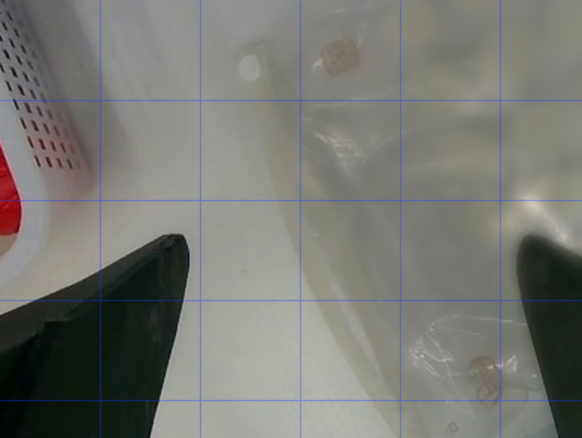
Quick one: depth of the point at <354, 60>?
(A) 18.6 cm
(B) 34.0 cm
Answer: B
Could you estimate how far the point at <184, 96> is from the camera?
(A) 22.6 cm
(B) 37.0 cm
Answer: B
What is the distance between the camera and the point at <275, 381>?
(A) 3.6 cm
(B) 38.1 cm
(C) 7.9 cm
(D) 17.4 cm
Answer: B
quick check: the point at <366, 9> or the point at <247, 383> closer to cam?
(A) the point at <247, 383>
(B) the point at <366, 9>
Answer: B
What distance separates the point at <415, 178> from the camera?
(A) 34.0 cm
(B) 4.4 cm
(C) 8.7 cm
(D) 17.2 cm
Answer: A
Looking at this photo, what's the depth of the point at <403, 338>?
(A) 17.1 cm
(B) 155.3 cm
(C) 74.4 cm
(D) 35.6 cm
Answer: D
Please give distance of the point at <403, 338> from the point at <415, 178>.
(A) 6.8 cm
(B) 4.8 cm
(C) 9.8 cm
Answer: C
